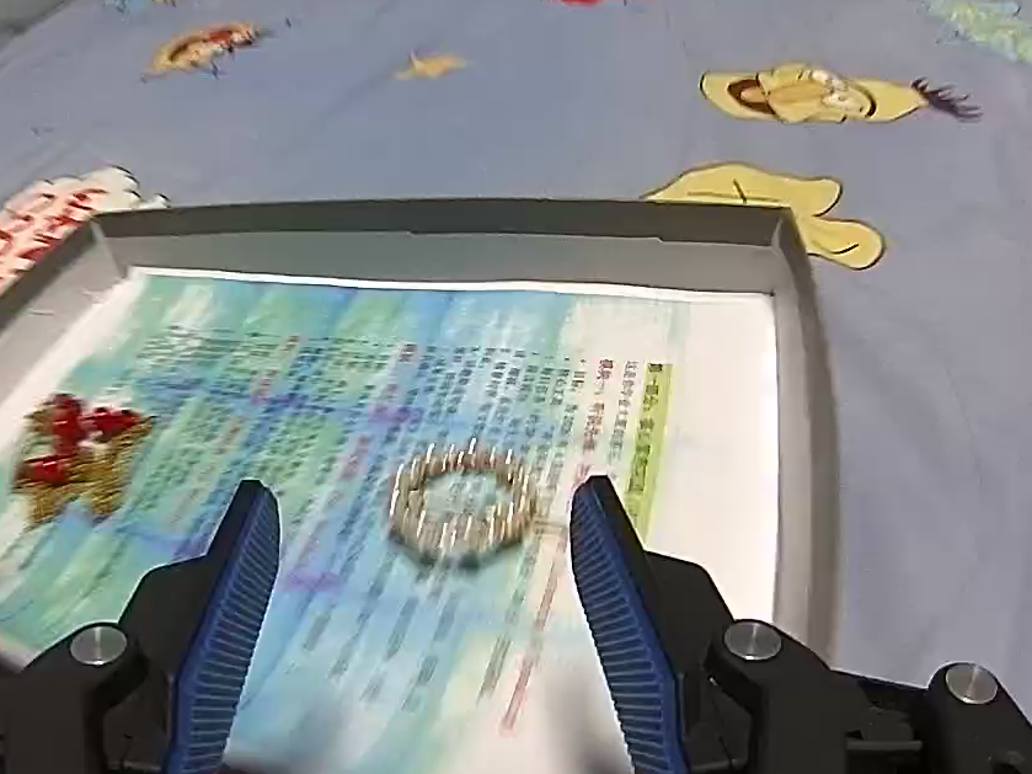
Is the round gold hair clip under 2.2 cm wide? True or false?
Answer: false
Does the shallow grey tray at [809, 396] have to move left or right to be centred horizontally in the picture?
Answer: left
For the shallow grey tray at [809, 396] to end up at the round gold hair clip, does it shift right or left?
Answer: left
